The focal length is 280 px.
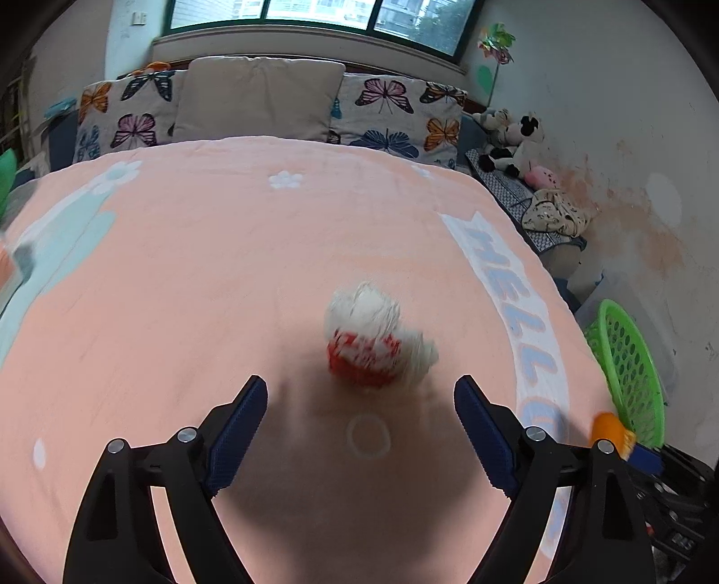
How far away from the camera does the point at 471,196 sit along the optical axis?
380 mm

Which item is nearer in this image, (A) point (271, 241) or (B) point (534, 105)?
(A) point (271, 241)

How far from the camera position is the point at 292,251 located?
21.6 centimetres

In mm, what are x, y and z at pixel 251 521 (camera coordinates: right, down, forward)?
(-52, 106, 98)

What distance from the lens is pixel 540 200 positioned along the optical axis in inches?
33.07

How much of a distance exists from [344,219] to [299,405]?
7.09 inches

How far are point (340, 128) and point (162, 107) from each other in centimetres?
68.0

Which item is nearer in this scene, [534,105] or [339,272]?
[339,272]

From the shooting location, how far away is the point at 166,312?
156 mm

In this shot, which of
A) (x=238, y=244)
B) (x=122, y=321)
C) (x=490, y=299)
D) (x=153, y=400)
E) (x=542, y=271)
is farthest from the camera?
(x=542, y=271)

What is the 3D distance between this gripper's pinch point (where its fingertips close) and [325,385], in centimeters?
3.3

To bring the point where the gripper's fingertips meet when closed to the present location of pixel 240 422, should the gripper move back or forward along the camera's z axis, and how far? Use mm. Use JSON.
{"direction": "back", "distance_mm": 46}

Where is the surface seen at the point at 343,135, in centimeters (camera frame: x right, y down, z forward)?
(-5.5, -61.4, 86.3)

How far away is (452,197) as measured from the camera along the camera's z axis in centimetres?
35.5

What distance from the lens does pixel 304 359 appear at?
0.533ft

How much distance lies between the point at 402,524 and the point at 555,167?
1.378m

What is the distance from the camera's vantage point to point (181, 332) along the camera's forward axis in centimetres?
15.1

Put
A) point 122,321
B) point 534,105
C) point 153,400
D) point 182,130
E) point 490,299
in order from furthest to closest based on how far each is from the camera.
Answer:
1. point 534,105
2. point 182,130
3. point 490,299
4. point 122,321
5. point 153,400

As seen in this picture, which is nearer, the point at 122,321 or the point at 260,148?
the point at 122,321

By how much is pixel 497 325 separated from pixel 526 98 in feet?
4.726

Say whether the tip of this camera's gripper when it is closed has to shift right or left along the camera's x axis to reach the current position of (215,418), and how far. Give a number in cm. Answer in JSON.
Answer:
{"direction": "left", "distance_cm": 4.8}

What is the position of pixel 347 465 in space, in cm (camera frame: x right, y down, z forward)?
(-0.6, 8.4, 12.9)

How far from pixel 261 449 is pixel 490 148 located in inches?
56.15

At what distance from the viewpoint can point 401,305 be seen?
207 mm

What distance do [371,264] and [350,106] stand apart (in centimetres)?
89.1

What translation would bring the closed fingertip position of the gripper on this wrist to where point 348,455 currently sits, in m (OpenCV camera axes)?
(-0.005, 0.045, 0.002)

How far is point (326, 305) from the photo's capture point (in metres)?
0.191
